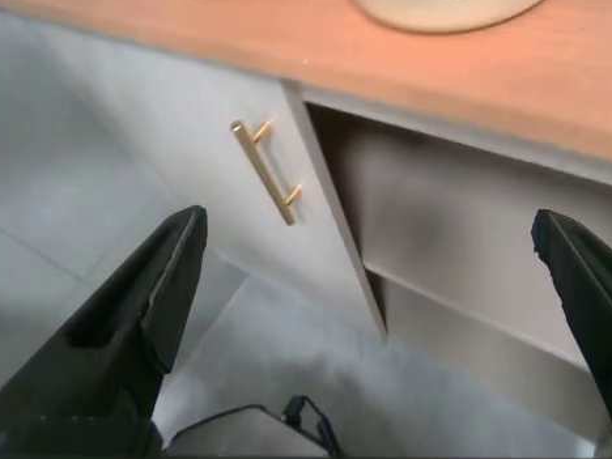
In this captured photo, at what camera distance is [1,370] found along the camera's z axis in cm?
74.1

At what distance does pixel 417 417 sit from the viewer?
83.6 centimetres

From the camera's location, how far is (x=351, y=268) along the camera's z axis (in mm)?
586

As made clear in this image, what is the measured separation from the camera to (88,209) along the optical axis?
2.409ft

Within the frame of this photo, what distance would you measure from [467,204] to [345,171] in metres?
0.194

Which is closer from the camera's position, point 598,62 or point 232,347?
point 598,62

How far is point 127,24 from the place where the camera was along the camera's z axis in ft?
1.027

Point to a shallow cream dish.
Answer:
(450, 9)

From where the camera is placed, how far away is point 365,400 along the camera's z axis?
88.6cm

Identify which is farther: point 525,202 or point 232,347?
point 232,347

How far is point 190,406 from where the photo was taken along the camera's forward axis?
101.4 cm

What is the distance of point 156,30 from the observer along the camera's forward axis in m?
0.300

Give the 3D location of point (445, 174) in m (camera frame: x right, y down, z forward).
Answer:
(0.207, -0.082, 0.628)

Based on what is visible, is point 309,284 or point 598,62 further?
point 309,284

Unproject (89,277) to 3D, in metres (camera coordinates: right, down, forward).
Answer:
(-0.379, 0.085, 0.796)

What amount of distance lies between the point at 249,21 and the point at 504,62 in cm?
16.0

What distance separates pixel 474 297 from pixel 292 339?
56.6 cm

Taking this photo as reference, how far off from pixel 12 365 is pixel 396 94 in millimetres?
807

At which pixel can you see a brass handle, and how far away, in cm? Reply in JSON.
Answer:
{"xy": [266, 174], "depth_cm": 43.3}
